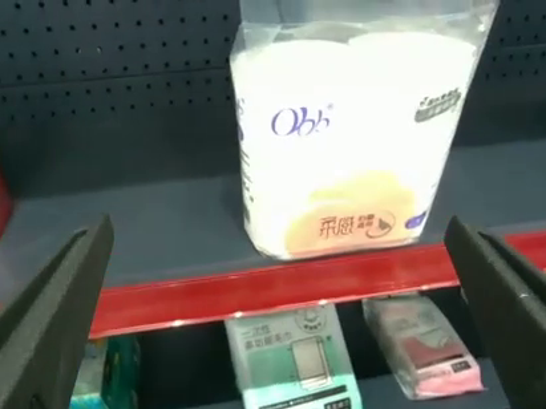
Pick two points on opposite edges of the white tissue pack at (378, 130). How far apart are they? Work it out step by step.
Real size ≈ 15.5 cm
Edge pixels: (238, 130), (456, 130)
Apparent size = 456 - 238 = 218 px
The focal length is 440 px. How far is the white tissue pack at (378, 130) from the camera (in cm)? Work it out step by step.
Distance from the camera = focal length × real size / apparent size = 440 × 15.5 / 218 = 31.3 cm
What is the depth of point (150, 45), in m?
0.49
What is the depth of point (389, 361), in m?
0.71
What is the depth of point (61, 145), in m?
0.49
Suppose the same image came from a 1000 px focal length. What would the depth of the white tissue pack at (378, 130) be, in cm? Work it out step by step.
Distance from the camera = focal length × real size / apparent size = 1000 × 15.5 / 218 = 71.1 cm
